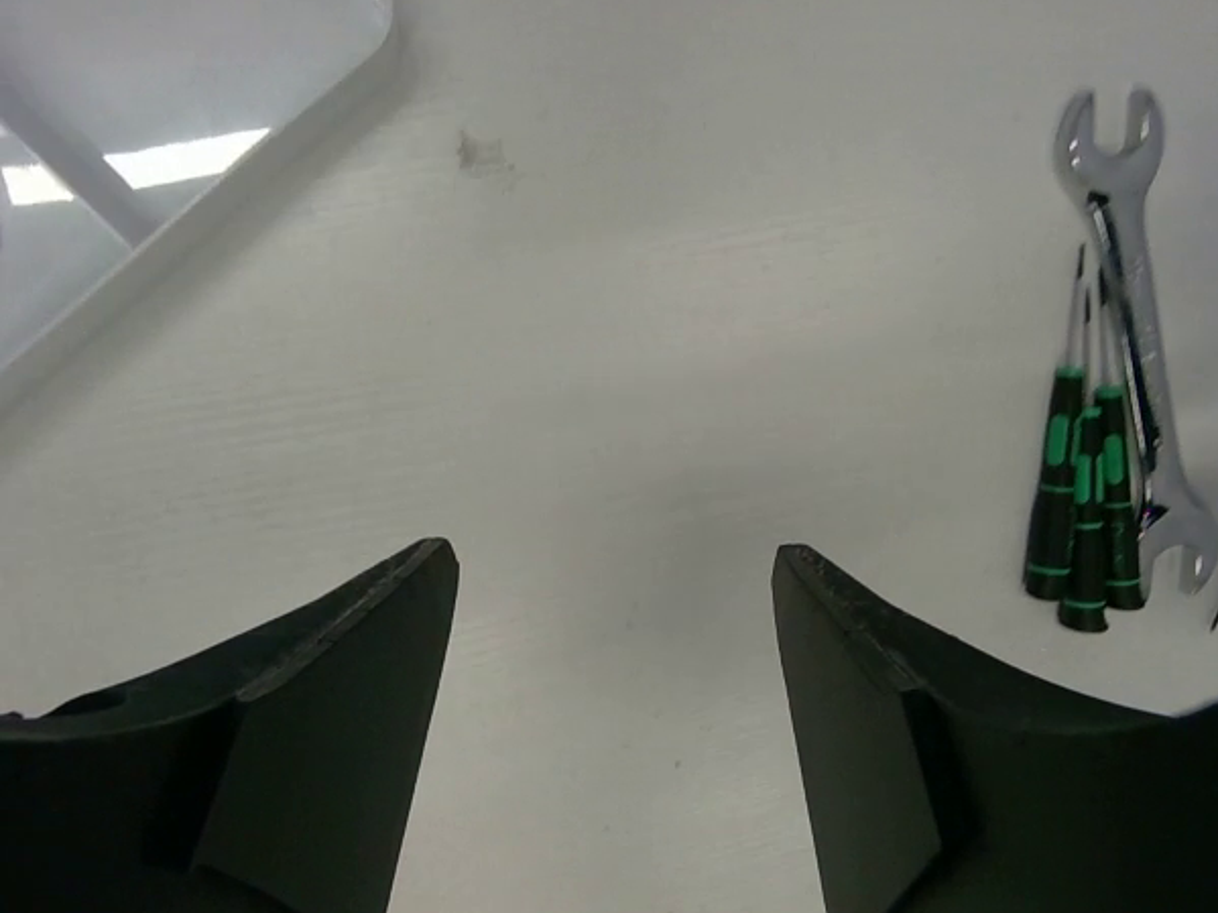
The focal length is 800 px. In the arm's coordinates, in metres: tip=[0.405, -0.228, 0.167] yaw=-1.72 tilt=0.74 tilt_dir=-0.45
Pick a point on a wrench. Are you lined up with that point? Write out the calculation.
Wrench: at (1109, 186)
Where the gripper would land if lowered vertically: (525, 446)
Offset right in the picture ≈ 0.230 m
Offset up in the picture ≈ 0.098 m
Picture right, in the arm's axes = (cos(yaw), sin(yaw)) = (cos(-1.72), sin(-1.72)) = (-0.149, -0.989)
Picture up, in the arm's axes = (-sin(yaw), cos(yaw)) = (0.989, -0.149)
Move = offset right × picture right + offset up × picture up = 0.230 × (-0.149, -0.989) + 0.098 × (0.989, -0.149) = (0.063, -0.242) m
Goal = tip + move = (0.405, -0.228) + (0.063, -0.242) = (0.468, -0.470) m
Length of the move = √(0.063² + (-0.242)²) = 0.250 m
Lined up (within 0.02 m)? 0.250 ≥ 0.02, so no
